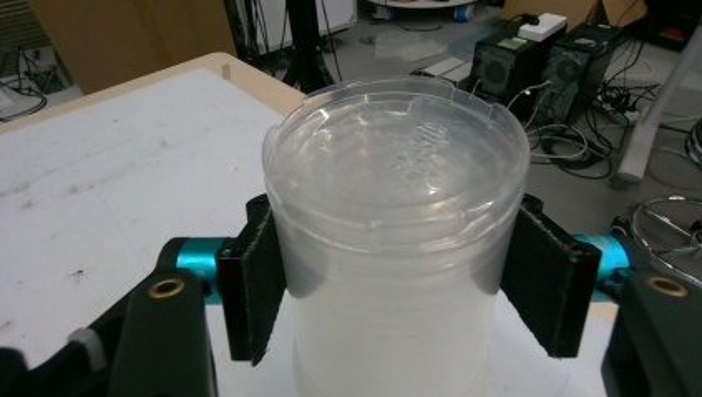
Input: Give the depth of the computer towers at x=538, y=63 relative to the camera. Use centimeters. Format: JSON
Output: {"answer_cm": 135.5}
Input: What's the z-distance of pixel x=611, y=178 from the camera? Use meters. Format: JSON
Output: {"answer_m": 1.246}
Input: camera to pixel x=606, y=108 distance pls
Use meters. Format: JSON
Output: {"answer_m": 1.528}
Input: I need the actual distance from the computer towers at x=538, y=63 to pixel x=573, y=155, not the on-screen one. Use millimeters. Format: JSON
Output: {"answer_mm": 370}
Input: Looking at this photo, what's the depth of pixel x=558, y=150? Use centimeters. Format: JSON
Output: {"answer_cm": 141.3}
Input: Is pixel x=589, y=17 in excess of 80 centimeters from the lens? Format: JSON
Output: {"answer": true}
